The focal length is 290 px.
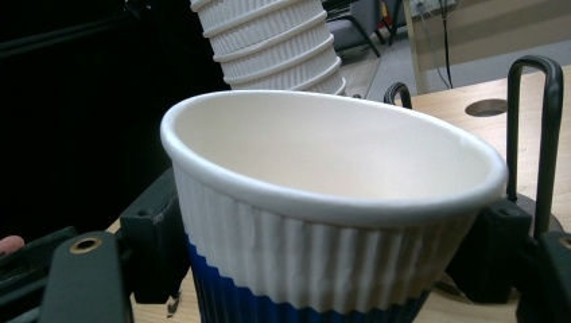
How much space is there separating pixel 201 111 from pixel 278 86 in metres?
0.097

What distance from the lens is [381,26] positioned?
3.477 metres

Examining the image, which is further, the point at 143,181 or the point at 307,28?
the point at 143,181

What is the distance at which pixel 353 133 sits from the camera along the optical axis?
10.1 centimetres

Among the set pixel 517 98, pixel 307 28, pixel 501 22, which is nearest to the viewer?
pixel 307 28

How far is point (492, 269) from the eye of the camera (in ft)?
0.215

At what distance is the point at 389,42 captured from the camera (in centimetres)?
341.3

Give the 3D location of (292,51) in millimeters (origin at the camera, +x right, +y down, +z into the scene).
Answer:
(5, -62, 166)

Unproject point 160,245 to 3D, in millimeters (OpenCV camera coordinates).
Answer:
(-28, 19, 65)

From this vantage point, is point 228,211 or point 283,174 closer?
point 228,211

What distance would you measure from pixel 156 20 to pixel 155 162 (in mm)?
604

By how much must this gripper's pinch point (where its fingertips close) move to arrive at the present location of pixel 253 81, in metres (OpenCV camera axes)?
(-0.027, -0.054, 0.063)

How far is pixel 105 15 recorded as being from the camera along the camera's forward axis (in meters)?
1.159

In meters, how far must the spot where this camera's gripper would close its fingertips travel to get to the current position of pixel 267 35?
0.091

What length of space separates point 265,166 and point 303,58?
0.091m

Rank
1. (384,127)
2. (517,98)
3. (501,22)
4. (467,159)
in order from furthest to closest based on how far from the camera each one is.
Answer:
(501,22)
(517,98)
(384,127)
(467,159)

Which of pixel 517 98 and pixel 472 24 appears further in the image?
pixel 472 24

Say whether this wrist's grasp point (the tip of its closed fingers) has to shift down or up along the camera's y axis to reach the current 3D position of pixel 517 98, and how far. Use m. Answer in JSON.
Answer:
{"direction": "up", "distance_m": 0.048}

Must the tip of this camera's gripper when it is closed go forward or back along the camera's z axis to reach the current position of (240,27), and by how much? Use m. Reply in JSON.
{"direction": "forward", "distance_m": 0.048}

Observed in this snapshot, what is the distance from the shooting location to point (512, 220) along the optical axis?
0.205 feet

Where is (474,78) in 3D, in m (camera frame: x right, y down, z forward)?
(0.910, -0.395, 1.391)

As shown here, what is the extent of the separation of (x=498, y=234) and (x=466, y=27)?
1552 millimetres

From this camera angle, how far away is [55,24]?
1.016 m

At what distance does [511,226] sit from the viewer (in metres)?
0.063

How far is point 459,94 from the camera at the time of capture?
0.432 m

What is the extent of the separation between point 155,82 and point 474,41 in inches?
56.86

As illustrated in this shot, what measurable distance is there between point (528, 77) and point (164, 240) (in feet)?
1.694
